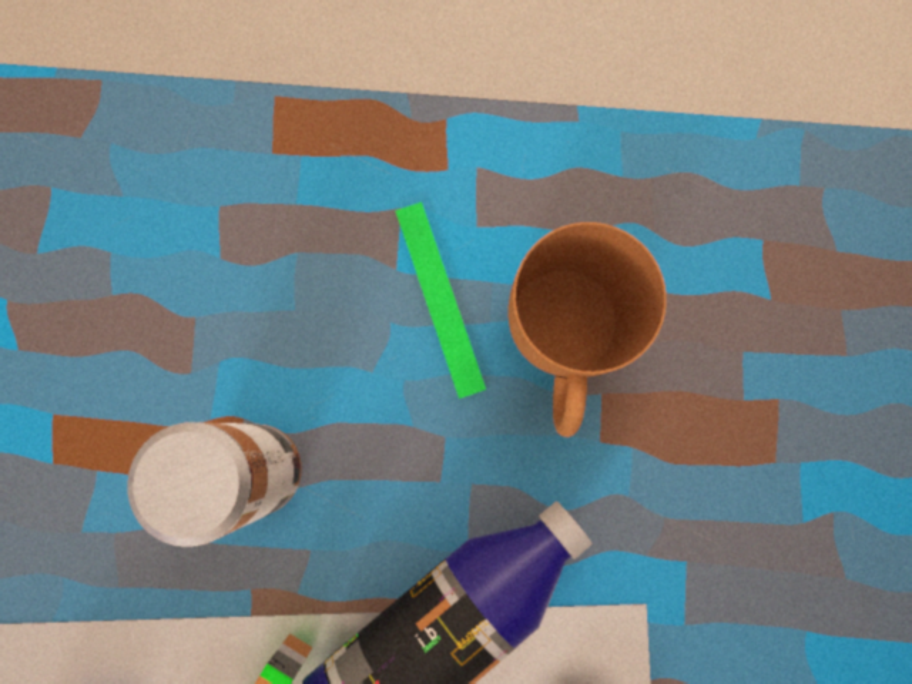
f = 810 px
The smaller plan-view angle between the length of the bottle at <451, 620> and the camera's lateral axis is 39°.
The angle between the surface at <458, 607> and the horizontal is 20°.
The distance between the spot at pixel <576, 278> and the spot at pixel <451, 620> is 0.211 m.
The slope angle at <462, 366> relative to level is 0°.
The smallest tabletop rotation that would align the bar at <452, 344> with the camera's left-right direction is 71°.
